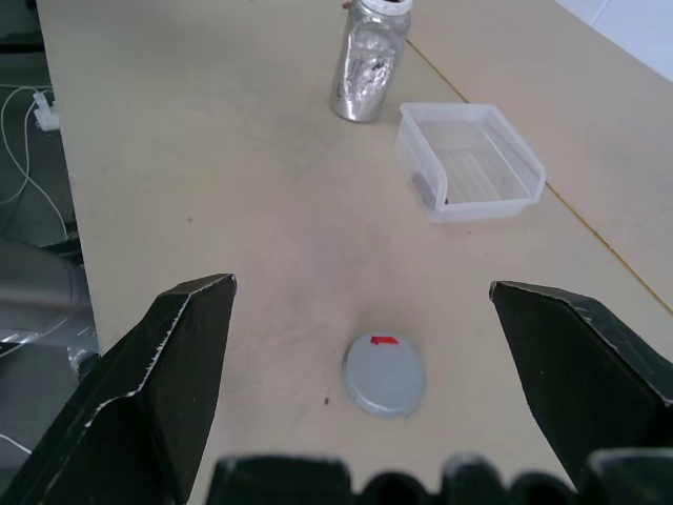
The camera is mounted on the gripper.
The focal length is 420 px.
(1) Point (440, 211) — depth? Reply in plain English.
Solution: The distance between the lens and point (440, 211) is 31.1 cm.
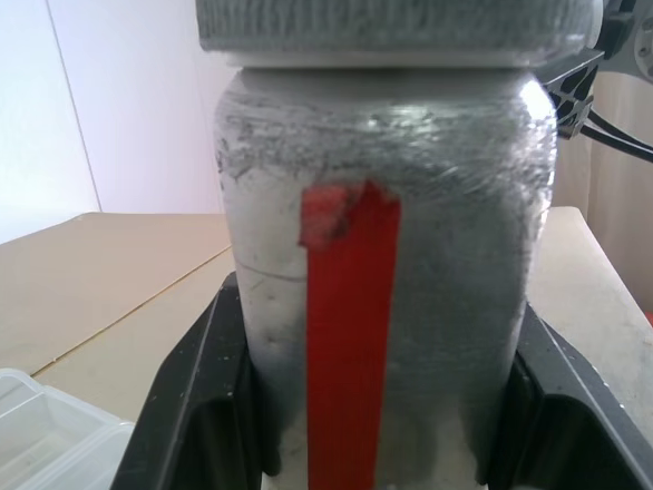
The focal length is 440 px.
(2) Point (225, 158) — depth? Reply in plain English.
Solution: The distance between the lens and point (225, 158) is 6.2 cm.
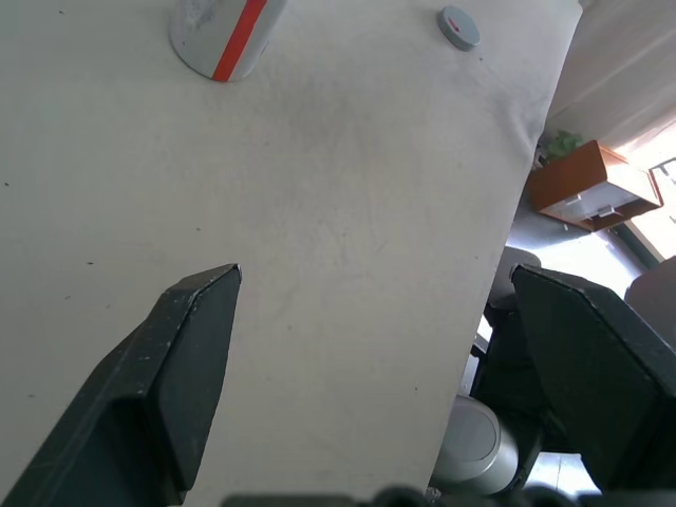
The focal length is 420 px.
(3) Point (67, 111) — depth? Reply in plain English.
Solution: The distance between the lens and point (67, 111) is 18.3 cm.
